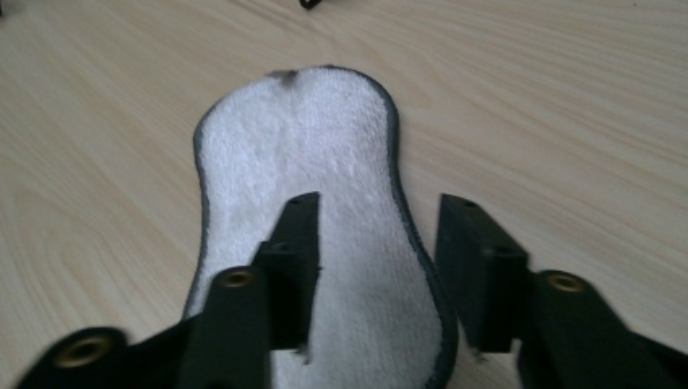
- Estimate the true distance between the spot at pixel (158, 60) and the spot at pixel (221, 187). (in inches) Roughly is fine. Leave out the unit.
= 5
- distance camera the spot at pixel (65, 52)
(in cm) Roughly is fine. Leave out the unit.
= 24
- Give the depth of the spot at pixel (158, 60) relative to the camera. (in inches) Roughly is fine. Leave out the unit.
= 9
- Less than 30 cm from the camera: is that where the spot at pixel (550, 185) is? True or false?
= true
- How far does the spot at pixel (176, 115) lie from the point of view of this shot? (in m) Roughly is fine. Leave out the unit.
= 0.20
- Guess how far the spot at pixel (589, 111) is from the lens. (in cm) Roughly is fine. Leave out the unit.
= 17
